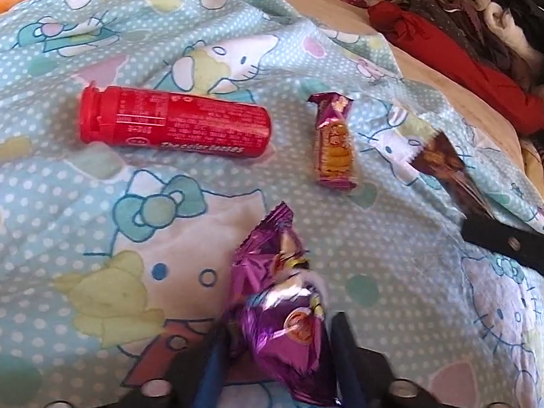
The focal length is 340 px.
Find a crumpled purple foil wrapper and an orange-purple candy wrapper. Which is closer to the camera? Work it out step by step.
Crumpled purple foil wrapper: pixel (276, 315), depth ≈ 9.9 cm
Orange-purple candy wrapper: pixel (333, 141), depth ≈ 19.7 cm
Comparison: 9.9 < 19.7
Answer: crumpled purple foil wrapper
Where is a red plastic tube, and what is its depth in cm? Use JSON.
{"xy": [173, 122], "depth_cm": 13.7}
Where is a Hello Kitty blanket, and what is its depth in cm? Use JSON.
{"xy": [5, 239], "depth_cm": 9.5}
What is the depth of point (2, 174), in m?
0.101
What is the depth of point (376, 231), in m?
0.179
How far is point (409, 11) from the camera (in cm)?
63.6
